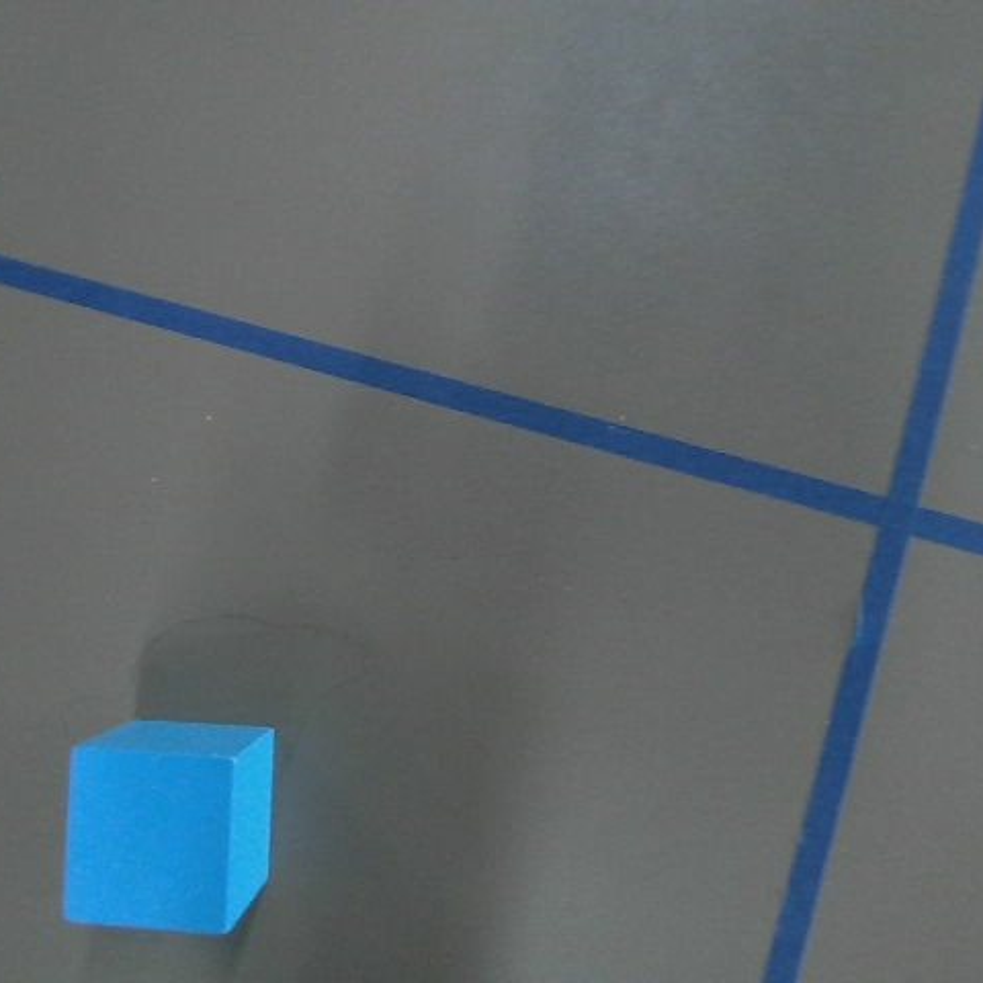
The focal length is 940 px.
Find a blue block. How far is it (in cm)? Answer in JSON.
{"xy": [168, 818], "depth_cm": 27.6}
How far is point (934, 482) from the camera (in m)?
0.31
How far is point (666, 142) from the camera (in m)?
0.32
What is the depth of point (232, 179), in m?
0.33
